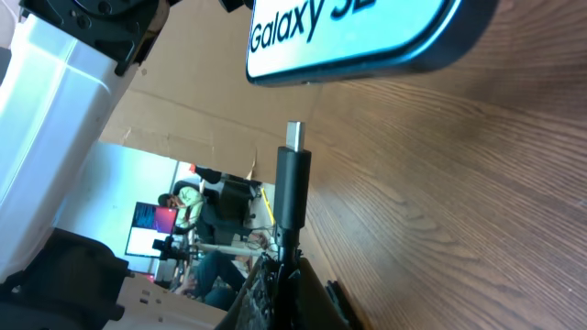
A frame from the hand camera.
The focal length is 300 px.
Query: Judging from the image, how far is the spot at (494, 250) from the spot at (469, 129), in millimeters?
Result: 149 mm
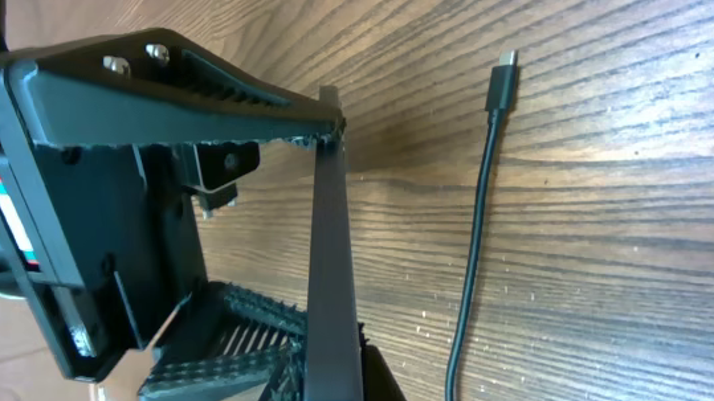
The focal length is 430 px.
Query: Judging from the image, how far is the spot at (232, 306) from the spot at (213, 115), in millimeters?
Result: 105 mm
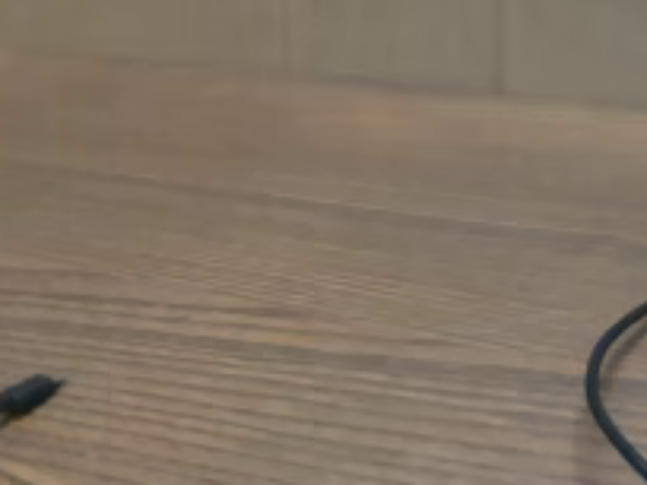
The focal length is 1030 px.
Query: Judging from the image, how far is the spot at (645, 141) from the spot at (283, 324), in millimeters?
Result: 255 mm
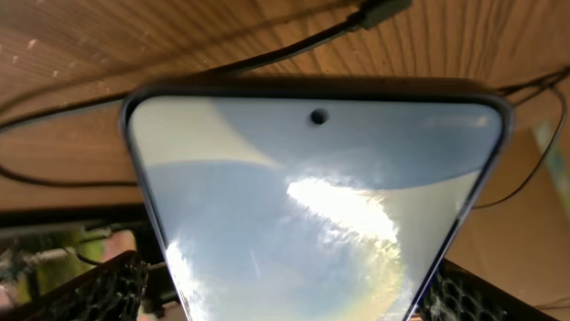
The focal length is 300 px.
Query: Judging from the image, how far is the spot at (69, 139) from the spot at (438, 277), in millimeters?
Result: 208 mm
